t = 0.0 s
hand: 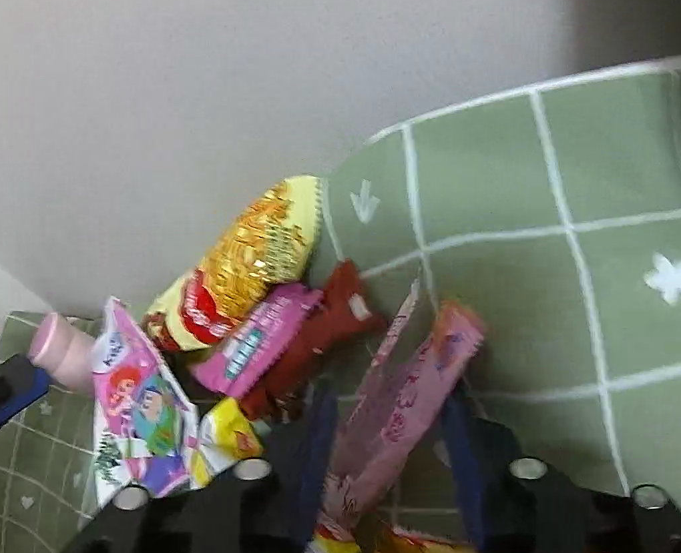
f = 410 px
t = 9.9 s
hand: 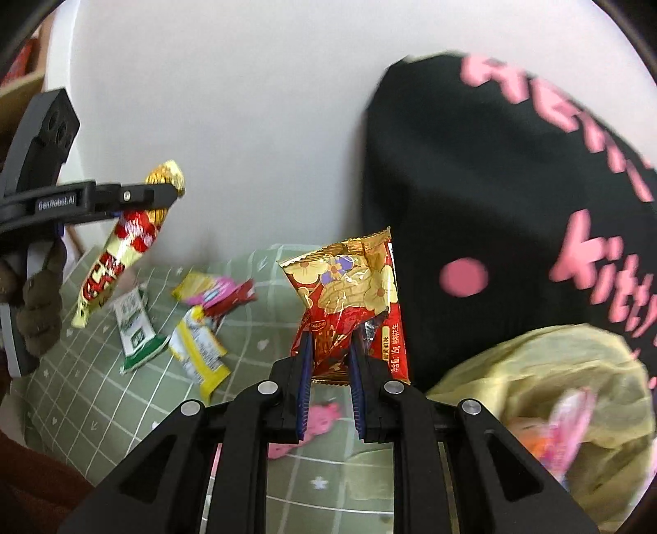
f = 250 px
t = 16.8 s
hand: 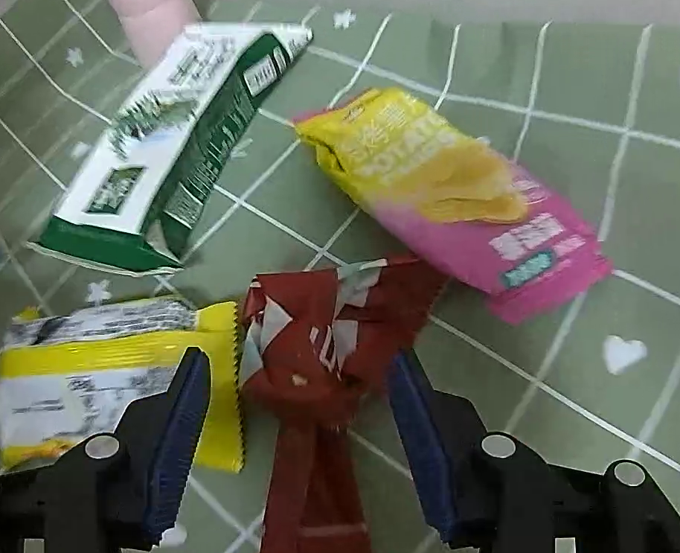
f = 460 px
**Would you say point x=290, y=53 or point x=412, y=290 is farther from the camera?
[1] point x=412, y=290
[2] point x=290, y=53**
2

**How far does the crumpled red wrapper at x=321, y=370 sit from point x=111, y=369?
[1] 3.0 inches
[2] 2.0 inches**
1

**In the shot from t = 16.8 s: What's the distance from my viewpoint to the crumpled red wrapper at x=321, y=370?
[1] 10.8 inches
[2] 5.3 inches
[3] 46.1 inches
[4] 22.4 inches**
2

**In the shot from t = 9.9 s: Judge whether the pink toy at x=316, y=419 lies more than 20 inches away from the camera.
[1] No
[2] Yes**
1

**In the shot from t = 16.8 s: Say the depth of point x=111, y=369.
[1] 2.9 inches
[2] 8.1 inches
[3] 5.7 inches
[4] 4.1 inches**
3

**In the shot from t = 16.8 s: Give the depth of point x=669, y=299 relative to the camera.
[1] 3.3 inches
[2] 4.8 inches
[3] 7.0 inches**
2

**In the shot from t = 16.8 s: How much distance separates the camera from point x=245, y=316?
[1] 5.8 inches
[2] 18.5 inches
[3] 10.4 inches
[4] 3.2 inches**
1

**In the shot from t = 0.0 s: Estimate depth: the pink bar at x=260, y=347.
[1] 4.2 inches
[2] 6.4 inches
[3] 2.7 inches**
2

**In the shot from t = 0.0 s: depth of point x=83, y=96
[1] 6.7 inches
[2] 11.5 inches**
1

